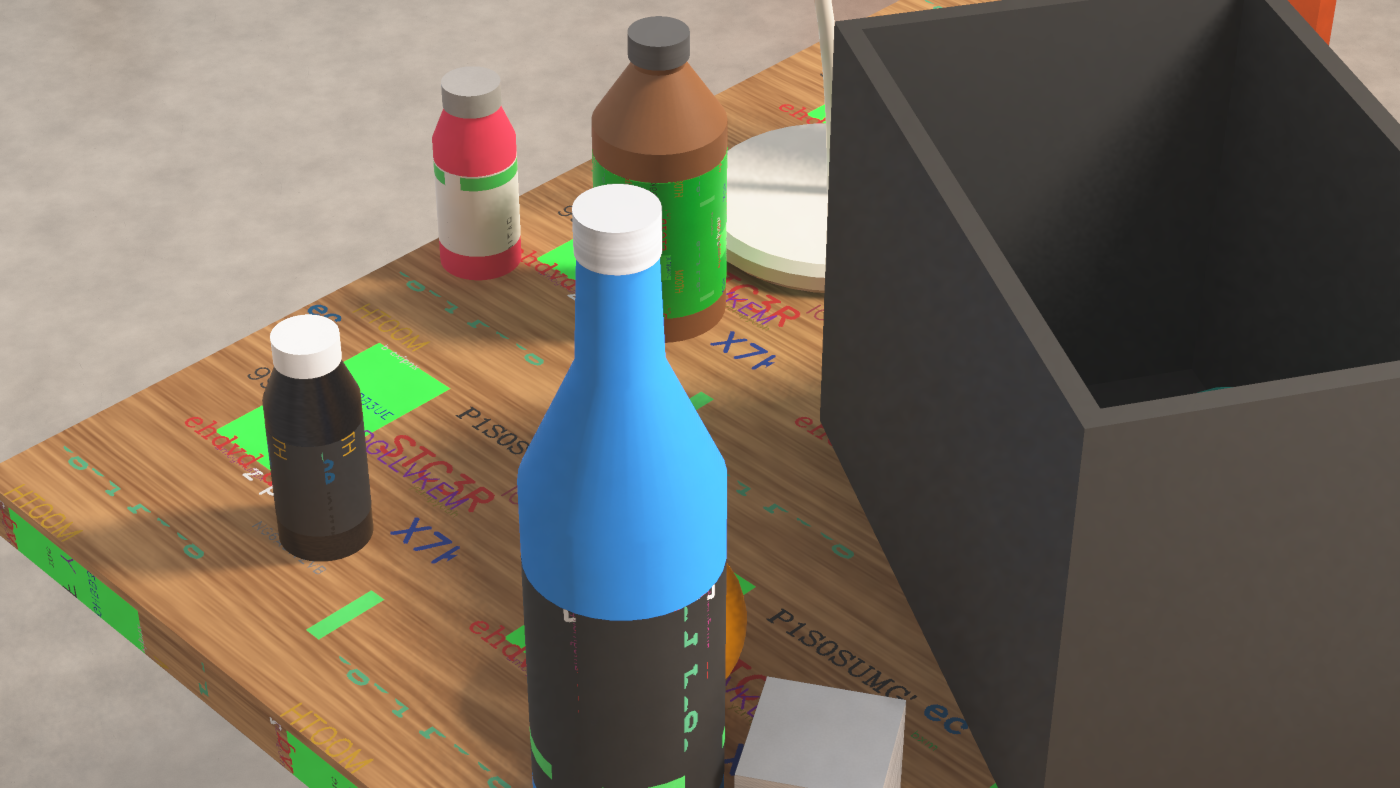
Query: Say how far the point at (584, 338) is from the bottle @ (316, 443). Measure in centimeters. Leave out the unit.
Result: 28.9
Query: depth of the bottle @ (316, 443)
Measure in centimeters. Leave out the unit.
Result: 115.6
Query: Calculate the distance from the point at (1098, 37) to the point at (53, 221). Measure in centimeters. Leave out the unit.
Result: 181.4
Query: What depth does the camera see the point at (53, 221) at in centimeters? Leave out the unit.
Result: 277.5
